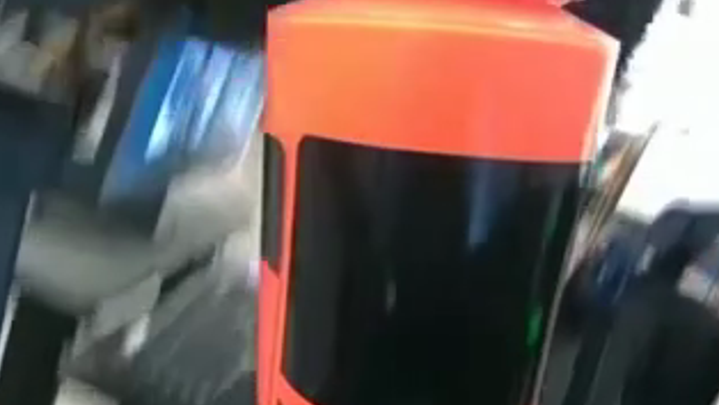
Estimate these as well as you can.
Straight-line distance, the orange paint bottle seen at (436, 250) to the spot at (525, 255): 9 millimetres.
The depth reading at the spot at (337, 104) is 65 millimetres.
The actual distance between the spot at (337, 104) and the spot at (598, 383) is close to 953 millimetres.
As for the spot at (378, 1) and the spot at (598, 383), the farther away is the spot at (598, 383).
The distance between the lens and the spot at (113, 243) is 997 millimetres.
